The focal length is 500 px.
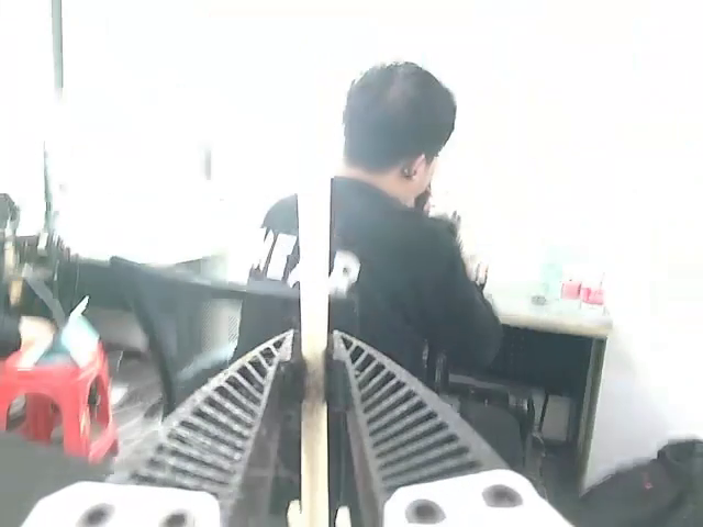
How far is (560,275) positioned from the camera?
166.8 centimetres

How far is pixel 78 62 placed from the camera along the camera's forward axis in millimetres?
2342

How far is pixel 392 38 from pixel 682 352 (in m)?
1.353

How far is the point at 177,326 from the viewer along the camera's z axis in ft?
2.659

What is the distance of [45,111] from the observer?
223.3cm

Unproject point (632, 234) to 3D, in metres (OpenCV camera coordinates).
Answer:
(0.823, -0.064, 1.436)

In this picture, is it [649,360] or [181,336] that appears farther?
[649,360]

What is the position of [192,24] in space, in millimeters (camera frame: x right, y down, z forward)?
(-669, -1020, 2202)

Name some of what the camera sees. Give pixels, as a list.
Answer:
- chopstick (314, 251)

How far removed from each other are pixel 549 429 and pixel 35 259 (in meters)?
1.991

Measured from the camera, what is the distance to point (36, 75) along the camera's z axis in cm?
221.2

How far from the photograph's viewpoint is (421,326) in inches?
32.63

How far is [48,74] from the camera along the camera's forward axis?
88.21 inches

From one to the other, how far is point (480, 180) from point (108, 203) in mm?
1737

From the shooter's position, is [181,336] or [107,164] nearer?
[181,336]

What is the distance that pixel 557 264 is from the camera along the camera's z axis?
167.7cm

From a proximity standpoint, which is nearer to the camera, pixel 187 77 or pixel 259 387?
pixel 259 387

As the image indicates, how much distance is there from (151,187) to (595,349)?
2.010 m
